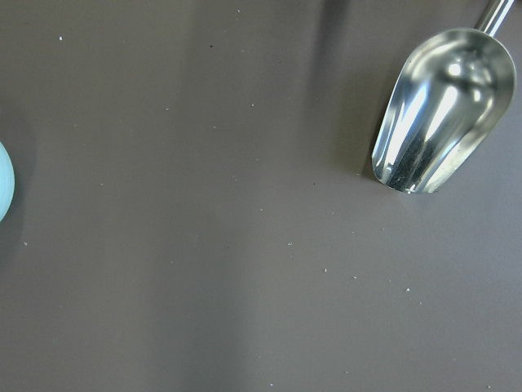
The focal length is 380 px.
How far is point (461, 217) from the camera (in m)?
0.368
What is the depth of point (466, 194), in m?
0.368
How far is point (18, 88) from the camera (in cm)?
37.4
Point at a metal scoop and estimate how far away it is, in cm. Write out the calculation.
Location: (444, 110)
Endpoints: (407, 59), (492, 128)
Size in pixels = √((492 - 407)² + (128 - 59)²) = 109 px
Real size ≈ 9.9 cm
Distance from the camera = focal length × real size / size in pixels = 380 × 9.9 / 109 = 34.5 cm
